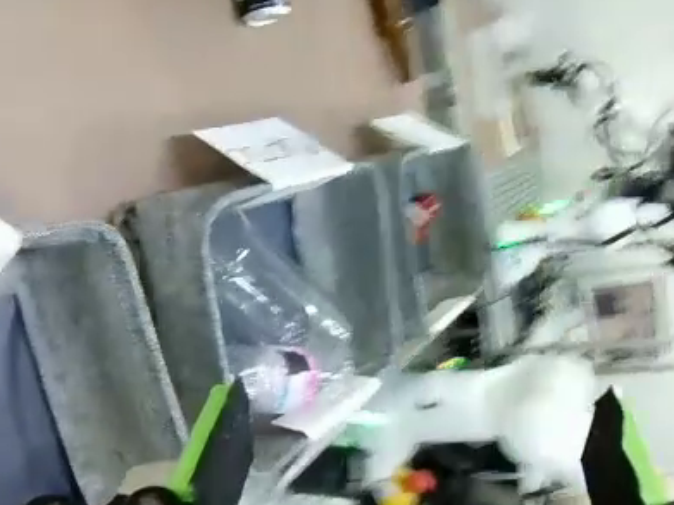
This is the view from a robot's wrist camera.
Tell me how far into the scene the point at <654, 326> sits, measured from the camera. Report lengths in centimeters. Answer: ~255.1 cm.
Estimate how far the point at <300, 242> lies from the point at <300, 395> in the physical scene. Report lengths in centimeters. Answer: ~21.0 cm.
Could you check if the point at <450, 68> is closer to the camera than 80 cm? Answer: No.
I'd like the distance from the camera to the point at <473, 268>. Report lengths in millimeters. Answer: ~978 mm.
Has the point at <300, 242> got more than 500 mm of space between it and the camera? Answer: Yes.
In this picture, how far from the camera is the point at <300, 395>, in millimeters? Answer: ~520 mm.
